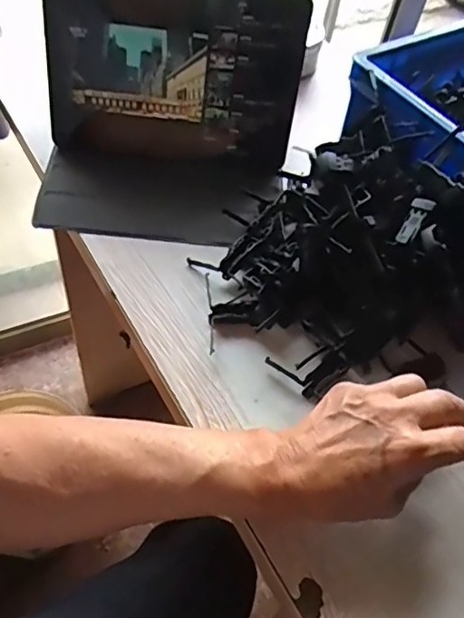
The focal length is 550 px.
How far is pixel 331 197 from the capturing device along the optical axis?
483mm

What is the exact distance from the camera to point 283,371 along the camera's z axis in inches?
17.89

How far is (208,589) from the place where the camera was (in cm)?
54.9

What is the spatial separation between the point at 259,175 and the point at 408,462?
1.234 feet

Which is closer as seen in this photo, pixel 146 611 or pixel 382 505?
pixel 382 505

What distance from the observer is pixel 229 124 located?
0.593m

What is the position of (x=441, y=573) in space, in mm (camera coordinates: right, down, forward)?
(142, 180, 366)

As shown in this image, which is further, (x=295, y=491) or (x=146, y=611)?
(x=146, y=611)

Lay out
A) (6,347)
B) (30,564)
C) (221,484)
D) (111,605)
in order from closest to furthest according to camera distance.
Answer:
(221,484) < (111,605) < (30,564) < (6,347)

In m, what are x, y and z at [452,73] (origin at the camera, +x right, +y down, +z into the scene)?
(0.241, -0.257, 0.629)

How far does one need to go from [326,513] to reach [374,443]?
6.0 centimetres

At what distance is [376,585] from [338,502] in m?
0.069

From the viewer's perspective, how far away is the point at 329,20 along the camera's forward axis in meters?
1.042

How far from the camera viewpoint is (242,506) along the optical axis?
35.1 cm

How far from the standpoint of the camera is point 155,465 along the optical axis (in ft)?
1.113

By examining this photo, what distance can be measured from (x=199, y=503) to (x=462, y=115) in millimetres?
453

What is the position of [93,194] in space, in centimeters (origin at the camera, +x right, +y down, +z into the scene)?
(-15.0, -12.3, 59.3)

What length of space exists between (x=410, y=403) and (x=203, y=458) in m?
0.139

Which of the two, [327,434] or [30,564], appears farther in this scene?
[30,564]

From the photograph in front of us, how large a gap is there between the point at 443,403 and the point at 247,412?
0.489 ft

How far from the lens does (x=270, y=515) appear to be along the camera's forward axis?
0.359 m

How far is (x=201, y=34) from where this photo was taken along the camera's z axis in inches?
21.69

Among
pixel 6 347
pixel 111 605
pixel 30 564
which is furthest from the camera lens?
pixel 6 347
